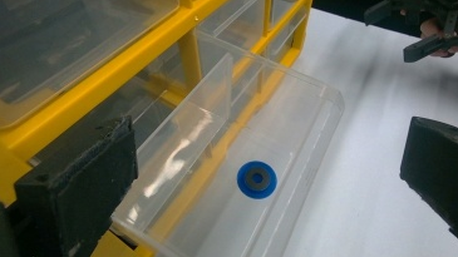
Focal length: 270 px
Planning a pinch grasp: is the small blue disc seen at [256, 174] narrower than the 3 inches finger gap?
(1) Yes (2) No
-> 1
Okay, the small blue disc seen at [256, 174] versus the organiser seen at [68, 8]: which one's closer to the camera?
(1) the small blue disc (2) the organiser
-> 2
